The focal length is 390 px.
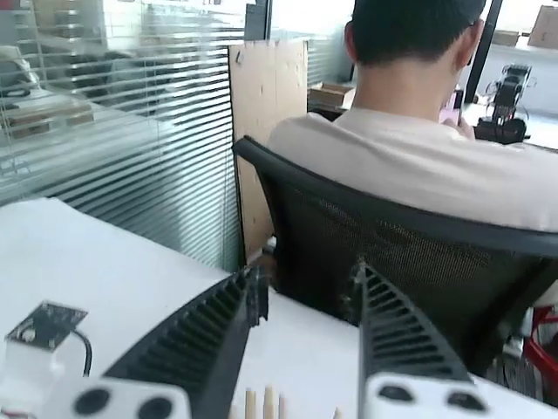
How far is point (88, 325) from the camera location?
1.498ft

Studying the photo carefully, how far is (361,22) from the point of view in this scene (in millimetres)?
535

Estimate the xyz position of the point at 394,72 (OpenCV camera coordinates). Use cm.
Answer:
(14.6, -18.8, 53.7)

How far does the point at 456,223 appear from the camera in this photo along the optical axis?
44.4cm

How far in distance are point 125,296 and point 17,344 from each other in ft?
0.779

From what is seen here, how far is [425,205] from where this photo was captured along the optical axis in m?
0.488

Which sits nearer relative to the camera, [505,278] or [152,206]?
[505,278]

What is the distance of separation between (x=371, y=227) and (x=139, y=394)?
467mm

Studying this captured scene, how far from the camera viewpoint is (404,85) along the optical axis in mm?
540

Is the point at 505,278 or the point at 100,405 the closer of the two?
the point at 100,405

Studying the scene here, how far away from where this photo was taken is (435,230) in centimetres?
45.0

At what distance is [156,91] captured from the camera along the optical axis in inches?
38.26

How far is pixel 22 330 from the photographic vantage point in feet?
0.903

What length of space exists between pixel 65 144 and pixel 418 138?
694mm

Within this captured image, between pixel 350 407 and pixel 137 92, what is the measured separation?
0.824 m

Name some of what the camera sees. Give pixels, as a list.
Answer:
- cardboard panel (266, 87)
- black mesh chair (418, 253)

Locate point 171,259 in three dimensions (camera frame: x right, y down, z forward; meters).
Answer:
(-0.170, 0.073, 0.577)

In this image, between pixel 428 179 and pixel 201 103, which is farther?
pixel 201 103
